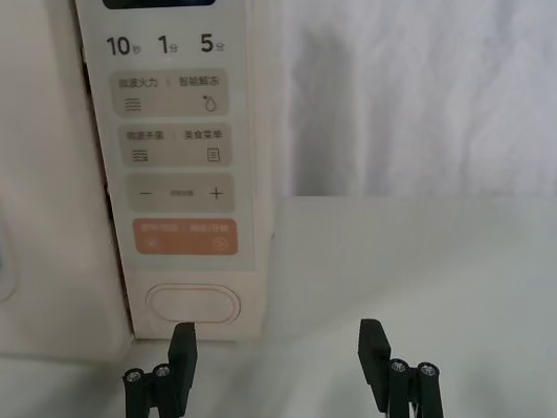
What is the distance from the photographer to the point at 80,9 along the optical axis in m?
0.182

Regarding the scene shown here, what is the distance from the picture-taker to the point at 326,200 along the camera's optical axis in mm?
492

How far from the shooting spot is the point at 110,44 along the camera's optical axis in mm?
188

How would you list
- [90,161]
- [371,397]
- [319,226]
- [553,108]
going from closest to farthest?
[90,161] < [371,397] < [319,226] < [553,108]

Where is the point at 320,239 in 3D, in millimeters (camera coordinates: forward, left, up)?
(407, -41, -29)

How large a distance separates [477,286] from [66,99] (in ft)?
1.062

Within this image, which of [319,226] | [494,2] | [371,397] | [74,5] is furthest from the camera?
[494,2]

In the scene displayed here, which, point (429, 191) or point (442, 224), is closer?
point (442, 224)

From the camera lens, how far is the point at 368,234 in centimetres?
41.7

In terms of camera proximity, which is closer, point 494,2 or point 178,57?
point 178,57

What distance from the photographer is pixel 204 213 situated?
0.223 metres

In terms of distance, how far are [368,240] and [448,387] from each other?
0.570ft

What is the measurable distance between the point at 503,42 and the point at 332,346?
17.37 inches

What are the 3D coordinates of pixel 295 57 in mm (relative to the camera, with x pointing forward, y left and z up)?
(518, -22, 193)

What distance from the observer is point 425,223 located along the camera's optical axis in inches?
17.30

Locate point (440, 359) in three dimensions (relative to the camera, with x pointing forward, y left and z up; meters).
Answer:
(0.269, -0.103, -0.096)

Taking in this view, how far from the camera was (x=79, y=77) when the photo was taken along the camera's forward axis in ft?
0.641

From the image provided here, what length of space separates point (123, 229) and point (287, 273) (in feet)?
0.535

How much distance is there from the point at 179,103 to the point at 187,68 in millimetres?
17

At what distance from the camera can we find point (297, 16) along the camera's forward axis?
498mm

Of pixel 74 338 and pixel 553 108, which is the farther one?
pixel 553 108

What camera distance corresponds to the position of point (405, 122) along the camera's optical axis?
549 mm

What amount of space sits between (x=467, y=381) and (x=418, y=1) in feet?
1.396
